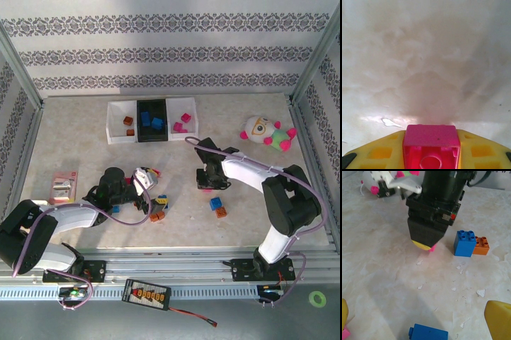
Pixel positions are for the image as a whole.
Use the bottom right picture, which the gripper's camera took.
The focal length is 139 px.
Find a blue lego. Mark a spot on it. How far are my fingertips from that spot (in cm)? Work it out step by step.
Where the fingertips would meet: at (415, 307), depth ≈ 9.4 cm
Blue lego: at (428, 334), depth ≈ 15.0 cm
Forward = object depth - fingertip depth = 15.0 - 9.4 = 5.6 cm
Right of the fingertips ≈ 1.4 cm
Down from the fingertips ≈ 5.0 cm
Straight-line distance = √(forward² + right² + down²) = √(5.6² + 1.4² + 5.0²) = 7.6 cm
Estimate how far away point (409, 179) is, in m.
0.206
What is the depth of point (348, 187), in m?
0.534
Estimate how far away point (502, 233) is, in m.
0.319
